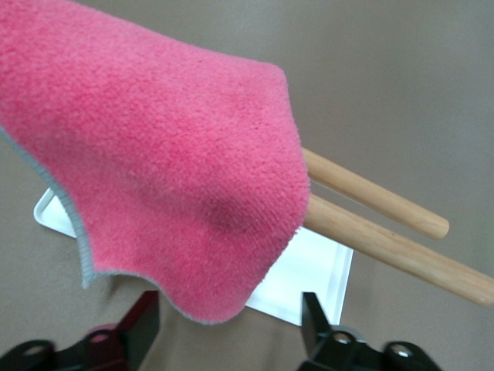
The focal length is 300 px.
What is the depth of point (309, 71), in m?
0.336
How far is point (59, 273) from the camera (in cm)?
20.1
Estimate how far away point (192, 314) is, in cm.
14.9
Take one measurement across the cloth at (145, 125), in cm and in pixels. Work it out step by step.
True span ≈ 10.7 cm
Edges: (100, 271), (173, 40)
Span in the image = √((173 - 100)² + (271 - 40)²) = 242 px
